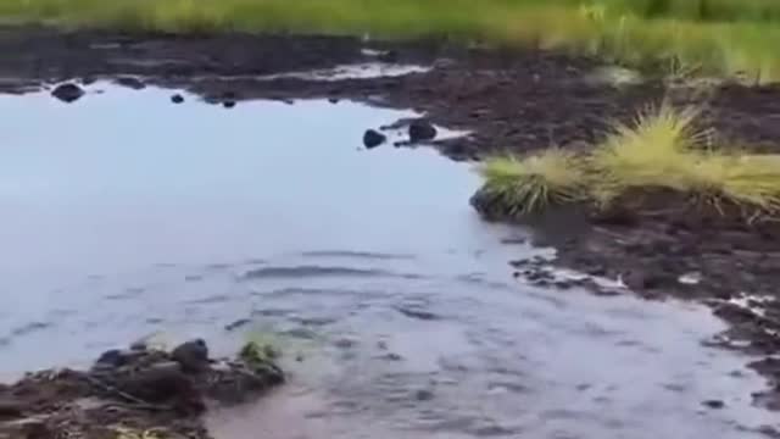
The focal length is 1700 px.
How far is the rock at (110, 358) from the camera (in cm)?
1013.3
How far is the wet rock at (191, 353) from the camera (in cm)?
985.2
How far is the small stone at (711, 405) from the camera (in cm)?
967.2
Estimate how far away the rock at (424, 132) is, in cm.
1868.8
